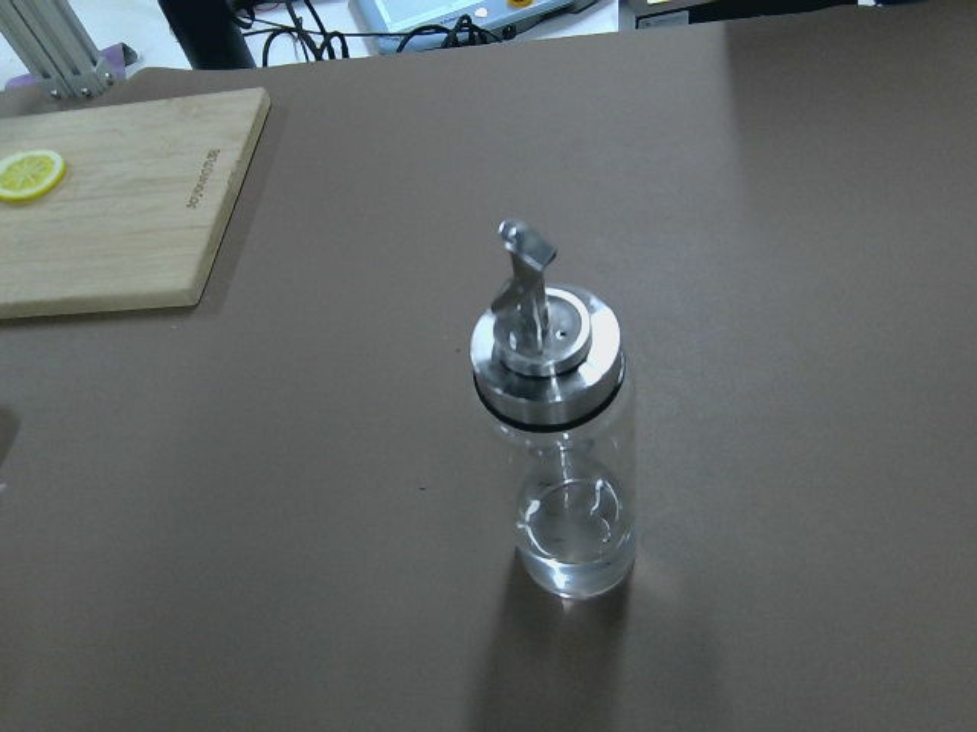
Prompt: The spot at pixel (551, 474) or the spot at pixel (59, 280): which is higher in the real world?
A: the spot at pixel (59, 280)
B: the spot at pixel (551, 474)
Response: B

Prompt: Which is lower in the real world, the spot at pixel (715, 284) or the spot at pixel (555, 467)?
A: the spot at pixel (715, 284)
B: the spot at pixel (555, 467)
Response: A

